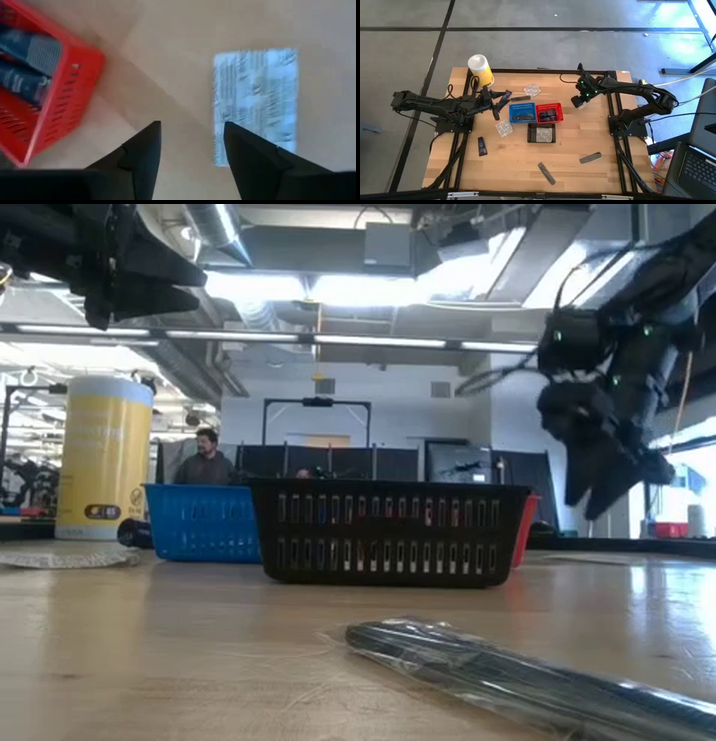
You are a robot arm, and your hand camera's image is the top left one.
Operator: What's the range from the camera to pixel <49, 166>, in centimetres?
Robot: 22
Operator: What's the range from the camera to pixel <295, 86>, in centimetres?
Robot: 13
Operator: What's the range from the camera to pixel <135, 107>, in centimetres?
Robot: 18
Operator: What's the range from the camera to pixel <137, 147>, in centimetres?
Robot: 7
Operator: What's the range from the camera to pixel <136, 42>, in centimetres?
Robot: 17
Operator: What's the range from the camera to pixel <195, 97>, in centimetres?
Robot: 16
